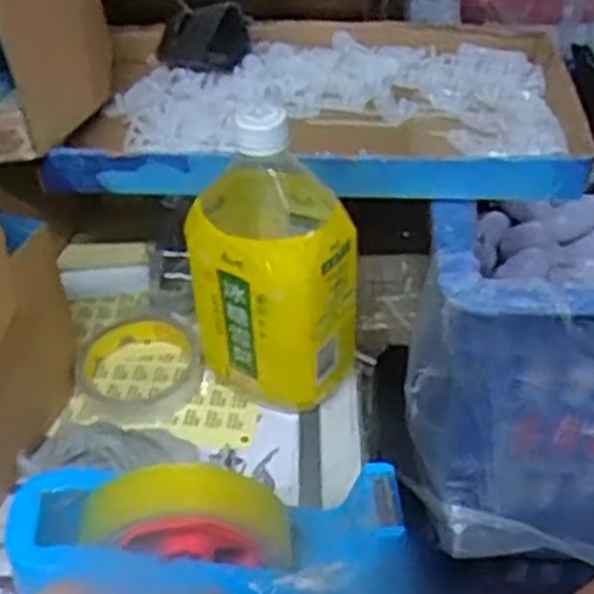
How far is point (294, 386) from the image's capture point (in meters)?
0.549

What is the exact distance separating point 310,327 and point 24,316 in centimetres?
17.7

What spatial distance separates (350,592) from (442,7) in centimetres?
64.2

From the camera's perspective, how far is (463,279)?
516 millimetres

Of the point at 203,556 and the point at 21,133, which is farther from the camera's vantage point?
the point at 21,133

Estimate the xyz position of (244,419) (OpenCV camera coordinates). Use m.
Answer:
(-0.036, 0.084, 0.566)

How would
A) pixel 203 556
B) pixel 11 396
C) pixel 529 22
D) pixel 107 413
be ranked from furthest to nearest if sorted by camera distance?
pixel 529 22 → pixel 107 413 → pixel 11 396 → pixel 203 556

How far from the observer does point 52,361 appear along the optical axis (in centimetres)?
56.4

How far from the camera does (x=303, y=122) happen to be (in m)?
0.645

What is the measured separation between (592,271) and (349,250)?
42.9 centimetres

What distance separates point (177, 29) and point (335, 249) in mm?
282

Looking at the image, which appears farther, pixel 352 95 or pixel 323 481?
pixel 352 95

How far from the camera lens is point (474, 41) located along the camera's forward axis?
70.6 cm

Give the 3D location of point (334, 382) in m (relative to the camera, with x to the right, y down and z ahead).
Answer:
(0.025, 0.057, 0.558)

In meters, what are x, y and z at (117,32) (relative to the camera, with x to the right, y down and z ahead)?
(-0.149, -0.217, 0.706)

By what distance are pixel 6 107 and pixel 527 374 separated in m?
0.373

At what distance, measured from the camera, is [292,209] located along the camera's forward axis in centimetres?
54.2

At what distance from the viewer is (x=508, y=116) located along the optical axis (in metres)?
0.642

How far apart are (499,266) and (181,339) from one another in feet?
1.241

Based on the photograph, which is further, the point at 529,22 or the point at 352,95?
the point at 529,22

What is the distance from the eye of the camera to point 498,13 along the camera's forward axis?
121.0cm

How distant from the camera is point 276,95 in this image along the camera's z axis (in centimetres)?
66.2

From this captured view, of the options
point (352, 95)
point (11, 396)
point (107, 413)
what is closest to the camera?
point (11, 396)
